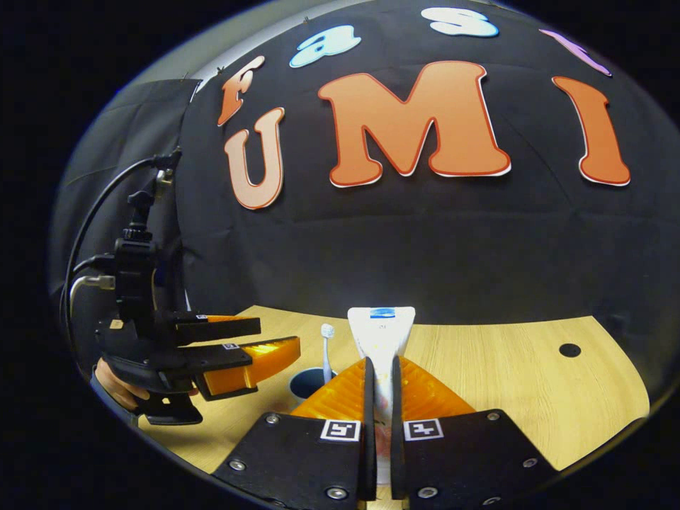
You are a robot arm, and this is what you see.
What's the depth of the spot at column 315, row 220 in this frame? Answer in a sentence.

It's roughly 52.1 centimeters from the lens.

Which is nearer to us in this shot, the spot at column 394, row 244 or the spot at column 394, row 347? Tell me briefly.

The spot at column 394, row 347, I think.

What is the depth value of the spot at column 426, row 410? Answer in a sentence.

The depth is 6.9 centimeters.

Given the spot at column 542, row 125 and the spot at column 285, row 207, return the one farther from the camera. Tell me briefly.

The spot at column 285, row 207, by depth.

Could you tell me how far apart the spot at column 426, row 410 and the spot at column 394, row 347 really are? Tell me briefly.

About 6.6 centimeters apart.

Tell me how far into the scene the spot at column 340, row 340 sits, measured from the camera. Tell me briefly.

50.8 centimeters.

